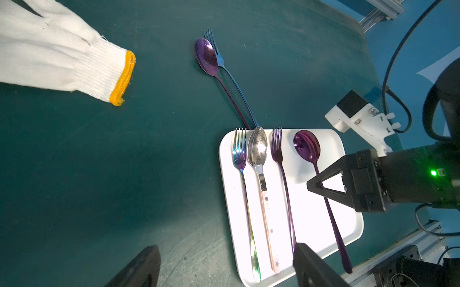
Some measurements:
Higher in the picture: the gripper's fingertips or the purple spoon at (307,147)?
The purple spoon at (307,147).

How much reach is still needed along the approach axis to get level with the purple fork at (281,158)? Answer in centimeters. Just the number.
19

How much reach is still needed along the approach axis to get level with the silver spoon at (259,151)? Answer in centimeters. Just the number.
16

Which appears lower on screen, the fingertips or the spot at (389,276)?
The spot at (389,276).

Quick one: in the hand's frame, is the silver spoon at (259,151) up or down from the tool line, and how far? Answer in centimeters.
down by 3

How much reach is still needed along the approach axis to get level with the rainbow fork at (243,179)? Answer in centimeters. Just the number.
14

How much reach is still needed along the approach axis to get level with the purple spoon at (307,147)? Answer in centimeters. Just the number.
20

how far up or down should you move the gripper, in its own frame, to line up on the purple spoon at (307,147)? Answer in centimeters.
down by 4

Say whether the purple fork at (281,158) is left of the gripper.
No.

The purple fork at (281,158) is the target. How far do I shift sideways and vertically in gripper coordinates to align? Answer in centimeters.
right by 10, then down by 6

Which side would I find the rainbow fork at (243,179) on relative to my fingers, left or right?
right

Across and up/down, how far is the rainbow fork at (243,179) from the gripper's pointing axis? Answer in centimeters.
right by 2, then down by 6

